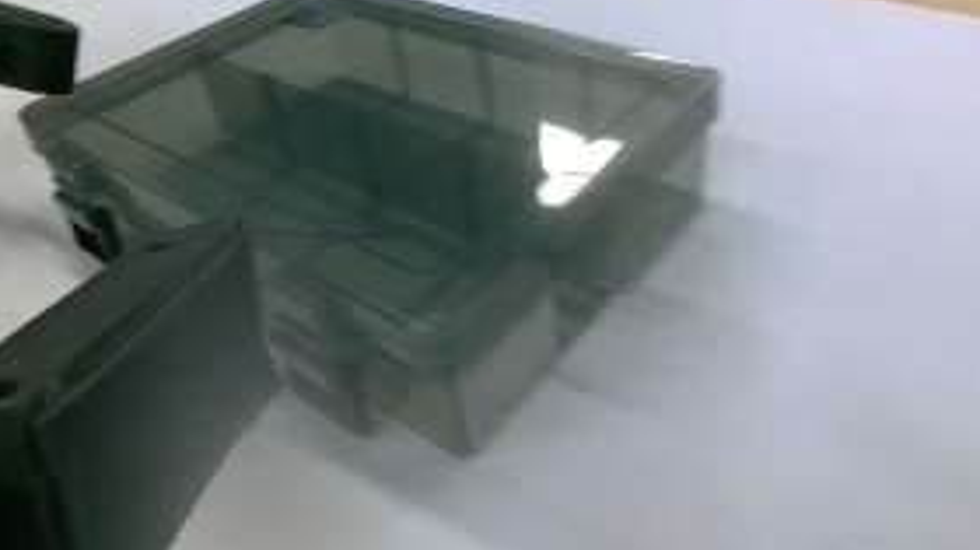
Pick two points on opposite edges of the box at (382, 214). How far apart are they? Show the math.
Actual span ≈ 20.9 cm
Edge pixels: (28, 135), (640, 272)
Span in pixels = √((640 - 28)² + (272 - 135)²) = 627 px
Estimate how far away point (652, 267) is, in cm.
23.5
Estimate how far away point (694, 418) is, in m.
0.19
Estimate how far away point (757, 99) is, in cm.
31.1
